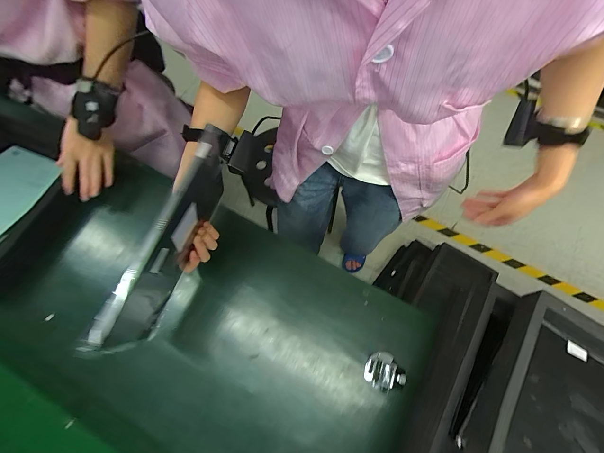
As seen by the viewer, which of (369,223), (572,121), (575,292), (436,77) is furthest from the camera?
(575,292)

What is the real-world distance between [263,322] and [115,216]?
1.168 feet

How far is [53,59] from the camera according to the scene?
0.463 meters

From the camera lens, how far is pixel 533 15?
0.591ft

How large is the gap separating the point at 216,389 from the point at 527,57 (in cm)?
52.3

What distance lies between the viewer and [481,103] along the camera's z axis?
251 millimetres

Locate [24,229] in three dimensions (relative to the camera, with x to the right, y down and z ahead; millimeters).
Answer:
(-480, 5, 475)

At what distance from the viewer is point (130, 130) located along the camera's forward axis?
0.548m

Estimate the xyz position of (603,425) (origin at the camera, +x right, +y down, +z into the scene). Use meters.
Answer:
(0.311, 0.205, 0.282)

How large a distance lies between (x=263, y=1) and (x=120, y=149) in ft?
1.474

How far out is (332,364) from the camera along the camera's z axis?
0.439 m

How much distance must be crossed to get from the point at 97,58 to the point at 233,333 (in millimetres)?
505

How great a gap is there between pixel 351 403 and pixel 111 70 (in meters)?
0.662

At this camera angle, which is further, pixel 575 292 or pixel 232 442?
pixel 575 292

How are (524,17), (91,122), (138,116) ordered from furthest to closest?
(138,116) > (91,122) > (524,17)

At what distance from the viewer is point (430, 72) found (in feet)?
0.744

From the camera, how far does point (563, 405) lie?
0.952 feet

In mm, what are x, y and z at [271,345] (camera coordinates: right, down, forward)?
(-49, 195, 449)

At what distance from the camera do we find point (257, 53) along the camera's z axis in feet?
0.839

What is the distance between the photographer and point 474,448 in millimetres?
271

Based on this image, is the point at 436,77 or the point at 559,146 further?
the point at 559,146

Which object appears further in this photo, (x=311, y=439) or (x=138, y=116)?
(x=138, y=116)

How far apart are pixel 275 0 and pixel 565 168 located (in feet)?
1.453
